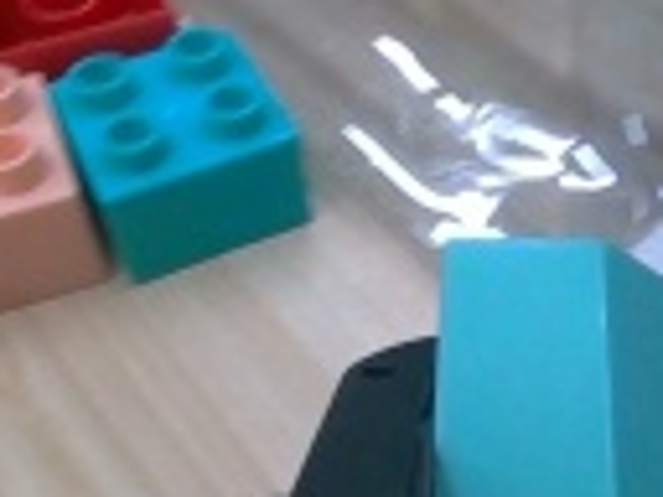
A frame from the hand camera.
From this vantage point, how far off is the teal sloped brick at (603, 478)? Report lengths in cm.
7.6 cm.

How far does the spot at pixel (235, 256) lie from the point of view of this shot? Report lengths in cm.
19.1 cm.

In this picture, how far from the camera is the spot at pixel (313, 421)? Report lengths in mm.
167 mm.

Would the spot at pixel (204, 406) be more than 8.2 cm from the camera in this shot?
Yes.

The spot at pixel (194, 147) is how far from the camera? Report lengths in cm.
18.2 cm.

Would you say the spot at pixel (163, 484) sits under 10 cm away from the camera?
No.

